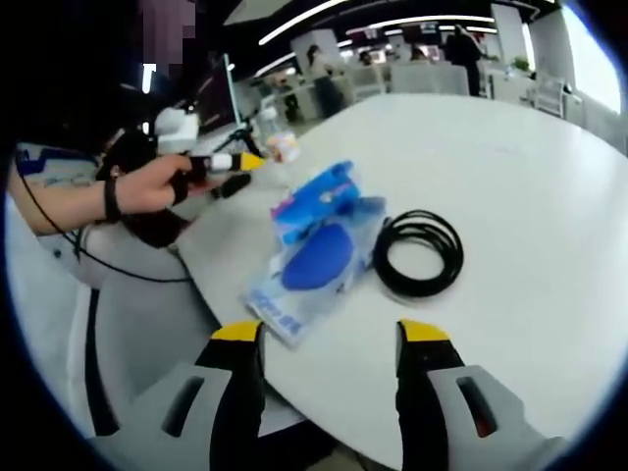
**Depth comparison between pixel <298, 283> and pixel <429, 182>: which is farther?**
pixel <429, 182>

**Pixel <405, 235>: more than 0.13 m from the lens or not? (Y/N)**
Y

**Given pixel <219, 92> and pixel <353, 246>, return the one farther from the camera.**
pixel <219, 92>

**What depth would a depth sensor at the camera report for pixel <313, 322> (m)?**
0.198

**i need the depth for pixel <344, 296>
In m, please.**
0.221

